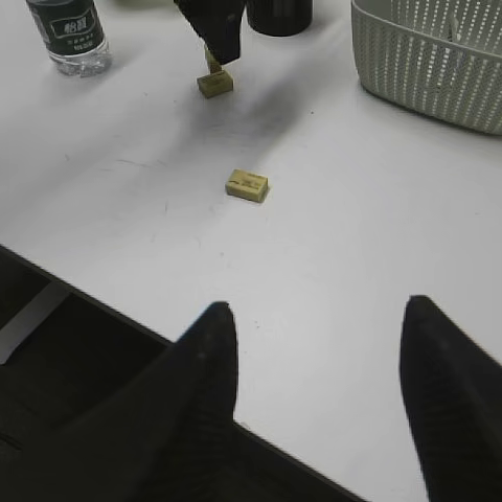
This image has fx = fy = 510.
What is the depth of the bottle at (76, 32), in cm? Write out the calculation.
Physical size ≈ 5.6 cm
Edges: (45, 43), (100, 24)
Size in pixels = √((100 - 45)² + (43 - 24)²) = 58 px
Depth = focal length · physical size / size in pixels = 510 · 5.6 / 58 = 49.2 cm
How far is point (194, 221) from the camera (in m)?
0.425
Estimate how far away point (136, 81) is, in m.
0.535
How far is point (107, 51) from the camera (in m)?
0.539
